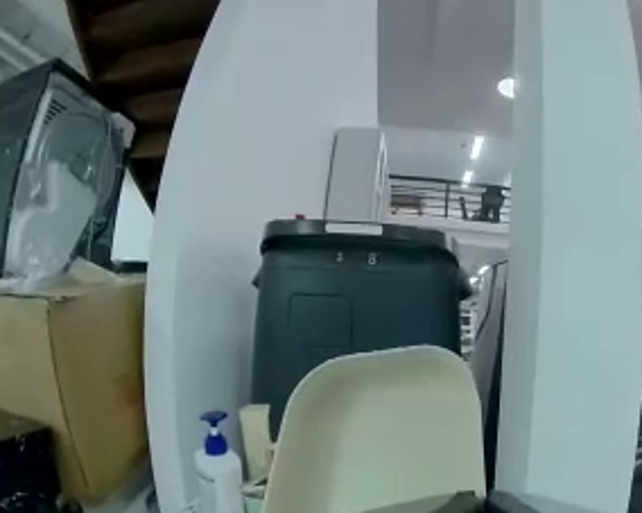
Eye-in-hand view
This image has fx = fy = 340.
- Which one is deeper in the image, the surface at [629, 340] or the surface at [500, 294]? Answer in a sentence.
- The surface at [500, 294] is more distant.
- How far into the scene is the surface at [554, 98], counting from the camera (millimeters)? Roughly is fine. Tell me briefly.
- 492 mm or so.
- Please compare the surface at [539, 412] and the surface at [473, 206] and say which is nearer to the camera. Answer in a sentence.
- The surface at [539, 412] is nearer.
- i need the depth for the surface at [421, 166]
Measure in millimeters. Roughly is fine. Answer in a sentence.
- The camera is 6001 mm from the surface at [421, 166].
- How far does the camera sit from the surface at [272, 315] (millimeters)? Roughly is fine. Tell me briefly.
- About 896 mm from the camera.
